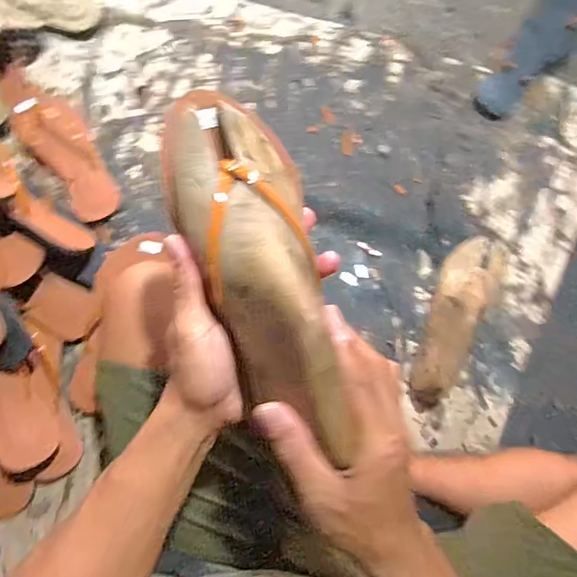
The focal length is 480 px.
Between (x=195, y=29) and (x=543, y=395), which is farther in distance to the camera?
(x=195, y=29)

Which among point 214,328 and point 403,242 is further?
point 403,242

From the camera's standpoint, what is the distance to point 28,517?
597 millimetres

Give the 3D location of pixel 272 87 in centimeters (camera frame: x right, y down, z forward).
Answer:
(-2.6, -32.2, 76.6)

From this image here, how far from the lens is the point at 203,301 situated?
1.042 feet

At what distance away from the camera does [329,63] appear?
774 mm

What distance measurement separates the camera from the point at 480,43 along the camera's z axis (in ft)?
2.55

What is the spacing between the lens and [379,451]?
0.29 meters

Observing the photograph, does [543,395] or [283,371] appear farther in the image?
[543,395]

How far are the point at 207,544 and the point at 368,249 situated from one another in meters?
0.43

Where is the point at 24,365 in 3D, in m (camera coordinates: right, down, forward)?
(-0.331, 0.096, 0.601)

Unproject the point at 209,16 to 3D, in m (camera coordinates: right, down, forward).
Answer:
(-0.133, -0.459, 0.807)

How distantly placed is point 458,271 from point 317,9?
19.78 inches

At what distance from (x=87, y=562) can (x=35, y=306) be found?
0.39 meters

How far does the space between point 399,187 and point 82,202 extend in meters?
0.47

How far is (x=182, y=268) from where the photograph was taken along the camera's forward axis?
32.0 centimetres

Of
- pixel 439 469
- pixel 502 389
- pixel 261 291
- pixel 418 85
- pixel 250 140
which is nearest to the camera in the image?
pixel 261 291

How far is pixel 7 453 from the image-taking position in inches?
22.38

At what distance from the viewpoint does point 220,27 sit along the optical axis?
80.1 centimetres

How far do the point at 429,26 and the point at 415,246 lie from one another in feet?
1.31

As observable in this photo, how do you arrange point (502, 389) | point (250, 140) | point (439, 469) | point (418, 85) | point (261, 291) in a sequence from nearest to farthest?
1. point (261, 291)
2. point (250, 140)
3. point (439, 469)
4. point (502, 389)
5. point (418, 85)

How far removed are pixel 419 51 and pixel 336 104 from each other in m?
0.18

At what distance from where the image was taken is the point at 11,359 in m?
0.59
